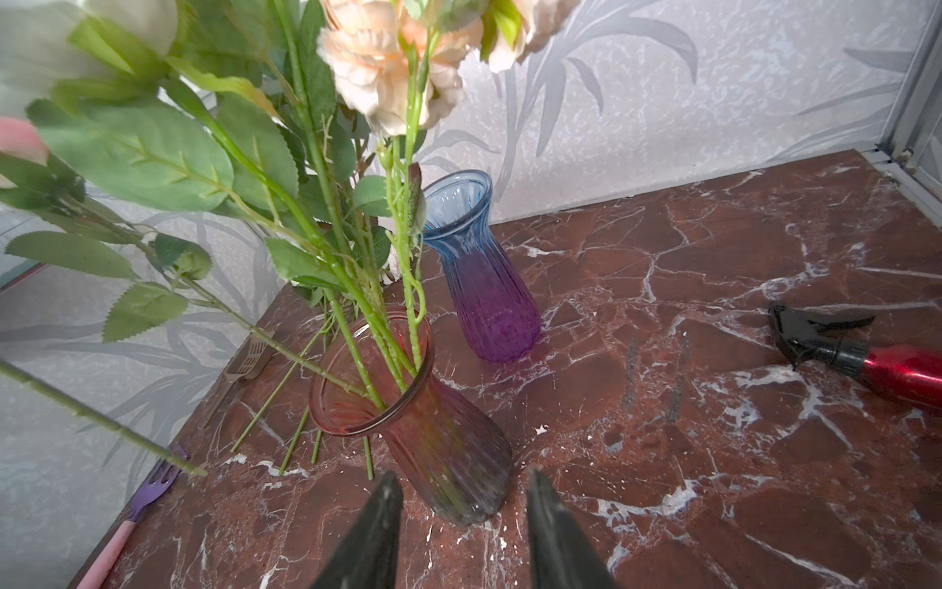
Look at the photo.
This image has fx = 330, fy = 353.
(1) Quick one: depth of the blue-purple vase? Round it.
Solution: approx. 15 inches
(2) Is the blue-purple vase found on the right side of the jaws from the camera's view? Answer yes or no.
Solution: yes
